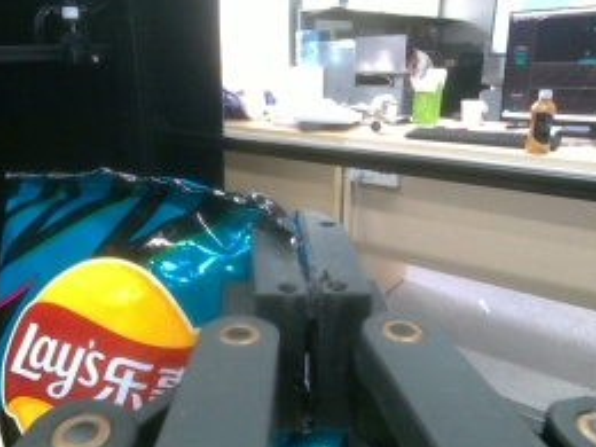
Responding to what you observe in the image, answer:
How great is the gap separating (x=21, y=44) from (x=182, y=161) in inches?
20.81

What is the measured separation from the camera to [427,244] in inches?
65.53

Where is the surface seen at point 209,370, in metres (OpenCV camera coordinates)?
(-0.011, 0.019, 0.063)

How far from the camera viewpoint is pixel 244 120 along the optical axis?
2.012 m

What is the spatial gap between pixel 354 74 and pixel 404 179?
7.751 feet

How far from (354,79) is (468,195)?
97.48 inches

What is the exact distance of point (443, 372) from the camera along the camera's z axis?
0.066m

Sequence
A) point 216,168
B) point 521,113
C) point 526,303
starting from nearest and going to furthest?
point 216,168
point 521,113
point 526,303

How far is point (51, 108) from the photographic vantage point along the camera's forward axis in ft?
4.240

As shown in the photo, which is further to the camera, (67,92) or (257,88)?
(257,88)

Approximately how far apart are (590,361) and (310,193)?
1.105 meters

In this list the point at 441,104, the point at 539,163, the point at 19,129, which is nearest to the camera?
the point at 539,163

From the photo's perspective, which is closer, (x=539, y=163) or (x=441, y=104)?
(x=539, y=163)

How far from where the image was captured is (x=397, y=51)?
3885 mm

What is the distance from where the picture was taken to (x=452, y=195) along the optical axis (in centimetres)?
157.4

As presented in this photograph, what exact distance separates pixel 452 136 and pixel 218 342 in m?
1.636

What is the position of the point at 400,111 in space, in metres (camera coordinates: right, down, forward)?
(0.397, -0.444, 2.014)

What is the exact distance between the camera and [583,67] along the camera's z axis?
63.65 inches

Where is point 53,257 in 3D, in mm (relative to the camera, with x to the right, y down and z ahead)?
(-66, 9, 128)

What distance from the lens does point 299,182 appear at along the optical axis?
184.3 cm

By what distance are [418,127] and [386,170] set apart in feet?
2.244

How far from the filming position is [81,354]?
0.372 feet

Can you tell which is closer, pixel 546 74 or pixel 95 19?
pixel 95 19
